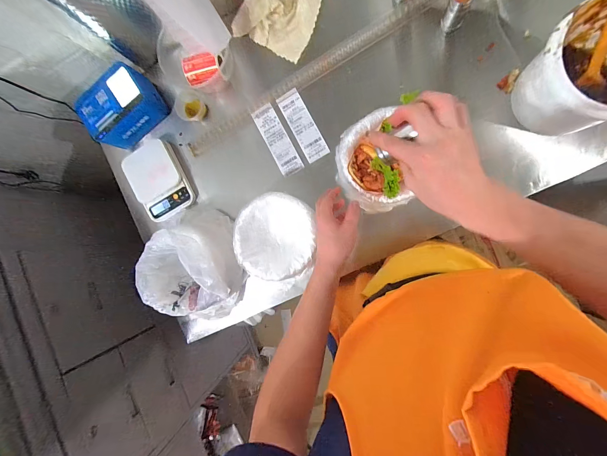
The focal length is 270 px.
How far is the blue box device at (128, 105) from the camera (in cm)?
66.3
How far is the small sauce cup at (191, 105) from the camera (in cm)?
68.1
